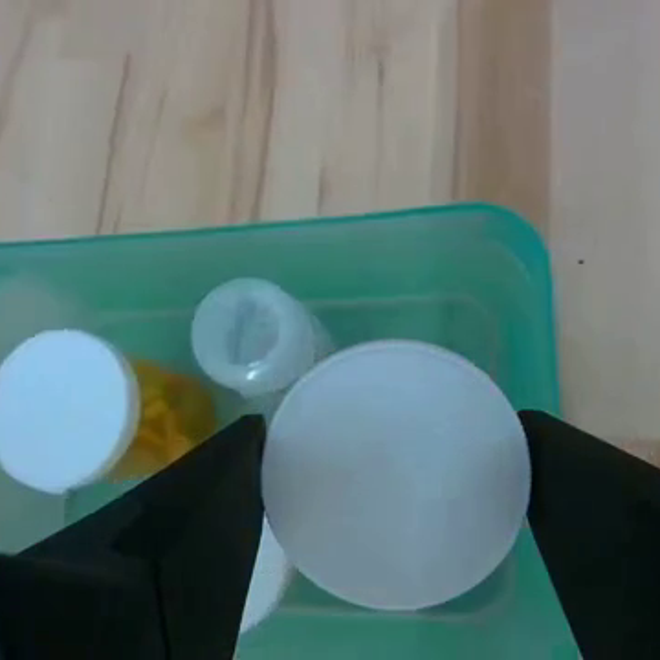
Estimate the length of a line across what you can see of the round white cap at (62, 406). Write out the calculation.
True size ≈ 4.6 cm
Opposite edges: (62, 330), (62, 492)
Size in pixels = 492 - 330 = 162 px
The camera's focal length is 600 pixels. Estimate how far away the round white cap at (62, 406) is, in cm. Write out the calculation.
Depth = focal length * true size / size in pixels = 600 * 4.6 / 162 = 17.0 cm
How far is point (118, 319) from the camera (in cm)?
24.0
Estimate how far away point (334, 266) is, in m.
0.20
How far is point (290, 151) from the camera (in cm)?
24.2
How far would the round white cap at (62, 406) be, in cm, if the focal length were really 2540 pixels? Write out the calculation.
Depth = focal length * true size / size in pixels = 2540 * 4.6 / 162 = 72.1 cm
